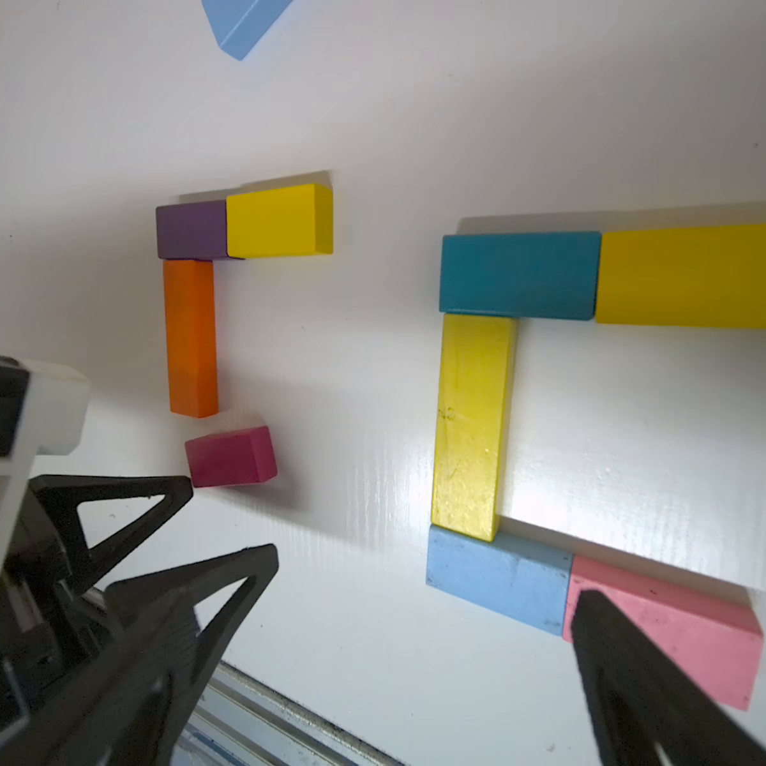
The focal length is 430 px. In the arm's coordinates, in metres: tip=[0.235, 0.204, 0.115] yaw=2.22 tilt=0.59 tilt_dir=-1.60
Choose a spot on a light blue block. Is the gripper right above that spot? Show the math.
Light blue block: at (510, 576)
Going straight down, the gripper lands at: (486, 484)
Error right in the picture ~ 0.011 m
Error up in the picture ~ -0.035 m
Picture right, in the arm's axes = (cos(yaw), sin(yaw)) = (cos(2.22), sin(2.22)) = (-0.605, 0.797)
Picture up, in the arm's axes = (-sin(yaw), cos(yaw)) = (-0.797, -0.605)
Move = error right * picture right + error up * picture up = 0.011 * (-0.605, 0.797) + (-0.035) * (-0.797, -0.605) = (0.021, 0.030) m
Goal = tip + move = (0.235, 0.204) + (0.021, 0.030) = (0.256, 0.234) m
Distance to move = sqrt(0.021**2 + 0.030**2) = 0.037 m
Lined up (within 0.02 m)? 0.037 >= 0.02, so no
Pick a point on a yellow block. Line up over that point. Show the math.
Yellow block: at (728, 275)
Going straight down, the gripper lands at: (486, 484)
Error right in the picture ~ 0.074 m
Error up in the picture ~ 0.077 m
Picture right, in the arm's axes = (cos(yaw), sin(yaw)) = (cos(2.22), sin(2.22)) = (-0.605, 0.797)
Picture up, in the arm's axes = (-sin(yaw), cos(yaw)) = (-0.797, -0.605)
Move = error right * picture right + error up * picture up = 0.074 * (-0.605, 0.797) + 0.077 * (-0.797, -0.605) = (-0.106, 0.012) m
Goal = tip + move = (0.235, 0.204) + (-0.106, 0.012) = (0.129, 0.216) m
Distance to move = sqrt((-0.106)**2 + 0.012**2) = 0.107 m
Lined up already (within 0.02 m)? 0.107 >= 0.02, so no
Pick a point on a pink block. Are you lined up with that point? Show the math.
Pink block: at (230, 458)
Going straight down, the gripper lands at: (486, 484)
Error right in the picture ~ -0.148 m
Error up in the picture ~ -0.010 m, ignoring height (the point only appears above the landing spot because of the viewpoint)
Picture right, in the arm's axes = (cos(yaw), sin(yaw)) = (cos(2.22), sin(2.22)) = (-0.605, 0.797)
Picture up, in the arm's axes = (-sin(yaw), cos(yaw)) = (-0.797, -0.605)
Move = error right * picture right + error up * picture up = -0.148 * (-0.605, 0.797) + (-0.010) * (-0.797, -0.605) = (0.098, -0.112) m
Goal = tip + move = (0.235, 0.204) + (0.098, -0.112) = (0.333, 0.092) m
Distance to move = sqrt(0.098**2 + (-0.112)**2) = 0.149 m
Lined up (within 0.02 m)? 0.149 >= 0.02, so no
